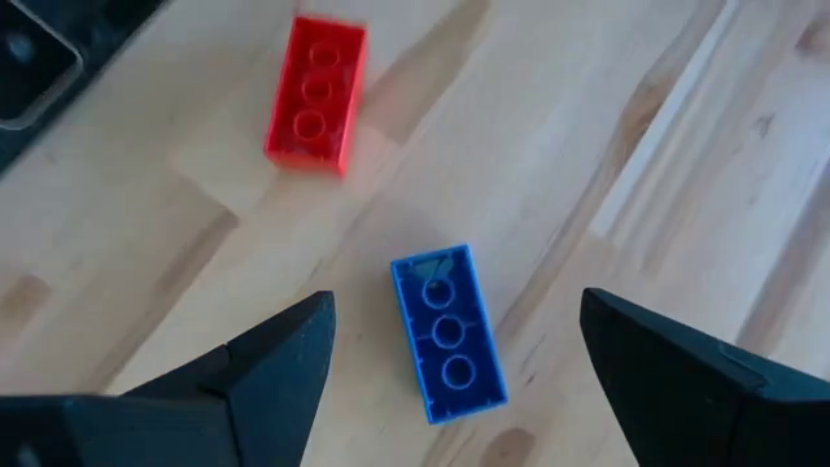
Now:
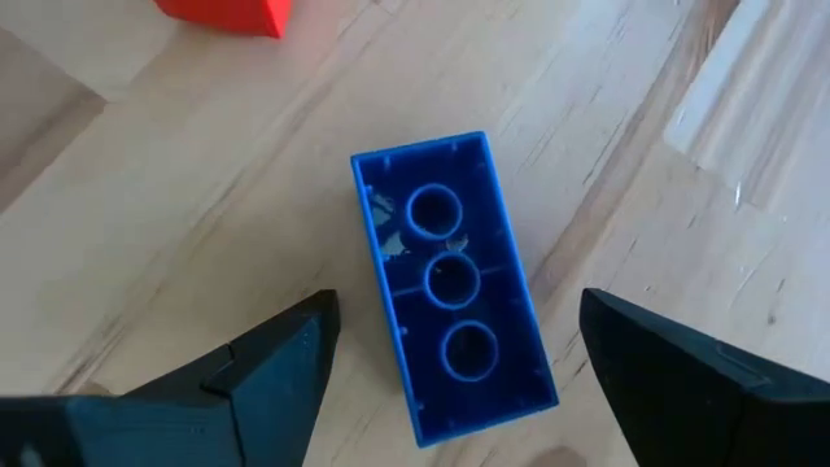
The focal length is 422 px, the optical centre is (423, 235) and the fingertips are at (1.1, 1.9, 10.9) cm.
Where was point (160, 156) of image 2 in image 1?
[272, 251]
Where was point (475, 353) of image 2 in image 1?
[461, 373]
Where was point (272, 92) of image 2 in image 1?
[337, 212]
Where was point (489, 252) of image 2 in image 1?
[470, 314]
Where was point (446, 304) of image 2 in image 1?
[444, 345]
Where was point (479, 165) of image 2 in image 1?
[464, 265]
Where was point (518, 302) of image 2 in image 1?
[485, 344]
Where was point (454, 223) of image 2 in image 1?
[449, 299]
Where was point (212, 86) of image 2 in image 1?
[301, 208]
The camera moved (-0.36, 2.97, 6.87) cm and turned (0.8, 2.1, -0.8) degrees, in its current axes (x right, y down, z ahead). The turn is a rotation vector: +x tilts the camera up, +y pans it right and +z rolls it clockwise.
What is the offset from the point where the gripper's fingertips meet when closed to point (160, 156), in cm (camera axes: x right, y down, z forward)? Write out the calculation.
In image 1: (272, 251)
Lens distortion: small
Corrected for the turn = (272, 251) rotated by (-0.8, -2.1, 0.8) degrees = (254, 255)
Shift in y = 255 - 156 = 99 px
Pixels from centre = 255 - 235 = 20 px
Depth = (focal length * move down - pixels from centre * move ahead) / shift = (422 * 2.97 - 20 * 6.87) / 99 = (1253.34 - 137.4) / 99 = 1115.94 / 99 = 11.3 cm
Right of the camera = (x - centre x) * depth / focal length = (160 - 423) * 11.3 / 422 = -7.0 cm
Down from the camera = (y - centre y) * depth / focal length = (156 - 235) * 11.3 / 422 = -2.1 cm
Offset = (right, down, depth) - fingertips = (-7.0, -2.1, 11.3) - (1.1, 1.9, 10.9) = (-8.1, -4.0, 0.4) cm
Between the fingers? no
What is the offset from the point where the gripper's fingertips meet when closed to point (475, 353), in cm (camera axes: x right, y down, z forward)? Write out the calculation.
In image 1: (461, 373)
Lens distortion: small
Corrected for the turn = (461, 373) rotated by (-0.8, -2.1, 0.8) degrees = (444, 380)
Shift in x = 444 - 475 = -31 px
Pixels from centre = 444 - 423 = 21 px
Depth = (focal length * move right - pixels from centre * move ahead) / shift = (422 * (-0.36) - 21 * 6.87) / (-31) = (-151.92 - 144.27) / (-31) = -296.19 / (-31) = 9.6 cm
Right of the camera = (x - centre x) * depth / focal length = (475 - 423) * 9.6 / 422 = 1.2 cm
Down from the camera = (y - centre y) * depth / focal length = (353 - 235) * 9.6 / 422 = 2.7 cm
Offset = (right, down, depth) - fingertips = (1.2, 2.7, 9.6) - (1.1, 1.9, 10.9) = (0.1, 0.8, -1.3) cm
Between the fingers? yes
